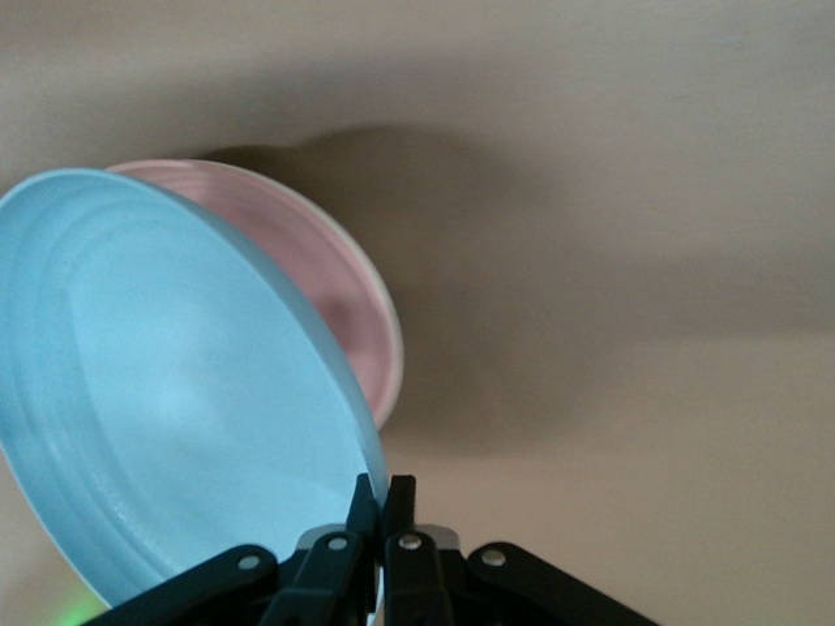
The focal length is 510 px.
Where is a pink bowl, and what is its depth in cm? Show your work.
Location: (326, 264)
Opposite edges: (185, 160), (403, 369)
Apparent span = sqrt((403 - 185)^2 + (369 - 160)^2) = 302 px
True span: about 14.7 cm
Distance from the camera = focal length * true span / apparent span = 510 * 14.7 / 302 = 24.8 cm
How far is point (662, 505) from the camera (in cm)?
32.3
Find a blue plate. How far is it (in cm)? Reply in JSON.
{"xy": [187, 417], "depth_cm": 20.8}
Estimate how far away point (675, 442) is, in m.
0.30
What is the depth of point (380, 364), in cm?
27.2
